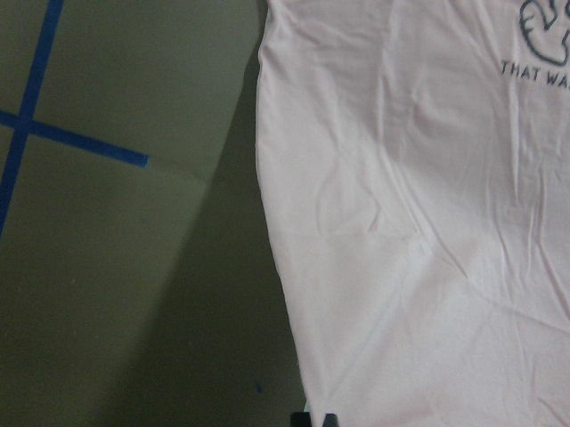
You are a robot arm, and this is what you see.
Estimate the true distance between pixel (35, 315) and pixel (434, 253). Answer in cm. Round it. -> 32
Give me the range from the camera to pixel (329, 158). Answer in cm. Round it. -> 32
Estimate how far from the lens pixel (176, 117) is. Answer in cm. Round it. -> 32
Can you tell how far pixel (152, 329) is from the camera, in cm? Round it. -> 33
